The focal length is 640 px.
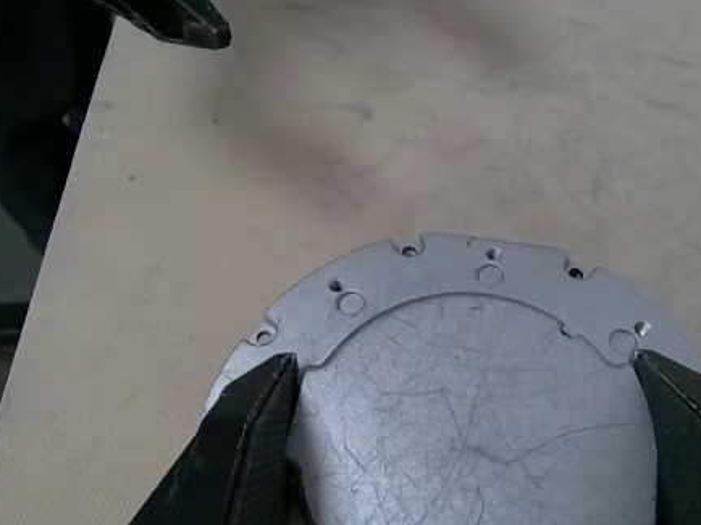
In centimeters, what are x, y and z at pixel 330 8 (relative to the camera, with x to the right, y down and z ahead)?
(-0.6, -8.8, 22.7)

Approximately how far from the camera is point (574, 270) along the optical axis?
0.114 meters

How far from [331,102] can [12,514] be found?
13.7cm

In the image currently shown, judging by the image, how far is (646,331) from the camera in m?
0.105

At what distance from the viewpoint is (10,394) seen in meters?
0.153

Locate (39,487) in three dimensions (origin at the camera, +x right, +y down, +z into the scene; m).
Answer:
(-0.065, 0.048, 0.139)

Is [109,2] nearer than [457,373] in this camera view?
No

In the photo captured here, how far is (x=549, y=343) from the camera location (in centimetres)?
10.3

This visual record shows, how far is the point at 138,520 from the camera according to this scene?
72 millimetres

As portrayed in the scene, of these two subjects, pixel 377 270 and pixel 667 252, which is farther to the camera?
pixel 667 252

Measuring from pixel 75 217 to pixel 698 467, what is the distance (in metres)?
0.164

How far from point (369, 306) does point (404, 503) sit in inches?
1.31

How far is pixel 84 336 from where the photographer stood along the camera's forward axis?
16.0 centimetres

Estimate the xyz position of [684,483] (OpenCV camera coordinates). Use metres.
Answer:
(0.044, 0.029, 0.081)

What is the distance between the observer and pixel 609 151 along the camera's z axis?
0.605ft

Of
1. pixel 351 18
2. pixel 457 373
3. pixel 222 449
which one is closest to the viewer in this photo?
pixel 222 449

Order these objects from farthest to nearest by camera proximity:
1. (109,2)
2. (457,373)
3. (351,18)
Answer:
(351,18) > (109,2) > (457,373)

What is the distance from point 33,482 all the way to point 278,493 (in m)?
0.077

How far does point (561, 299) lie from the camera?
0.355 ft

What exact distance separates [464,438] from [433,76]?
0.141 metres

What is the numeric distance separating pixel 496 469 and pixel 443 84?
14.2cm

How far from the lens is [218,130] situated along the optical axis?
0.199 metres
